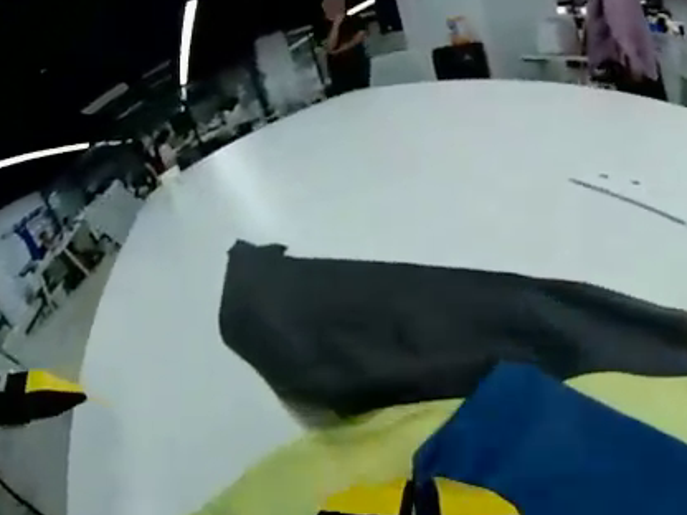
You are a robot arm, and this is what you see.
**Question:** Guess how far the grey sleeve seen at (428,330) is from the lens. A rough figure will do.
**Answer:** ~7 in

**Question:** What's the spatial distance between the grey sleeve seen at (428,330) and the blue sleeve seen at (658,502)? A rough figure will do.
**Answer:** ~6 in

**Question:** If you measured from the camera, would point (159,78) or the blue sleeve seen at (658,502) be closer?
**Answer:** the blue sleeve seen at (658,502)

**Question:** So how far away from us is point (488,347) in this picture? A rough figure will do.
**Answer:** ~6 in

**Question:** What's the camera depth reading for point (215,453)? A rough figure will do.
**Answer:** ~7 in

